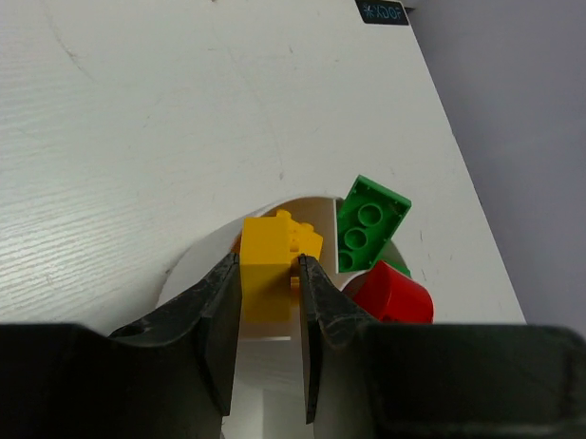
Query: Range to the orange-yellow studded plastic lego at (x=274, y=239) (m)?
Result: 0.151
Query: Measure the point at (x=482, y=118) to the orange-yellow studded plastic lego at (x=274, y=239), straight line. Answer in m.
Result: 0.509
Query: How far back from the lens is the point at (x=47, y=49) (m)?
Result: 0.218
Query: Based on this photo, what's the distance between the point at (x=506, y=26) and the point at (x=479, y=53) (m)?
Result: 0.043
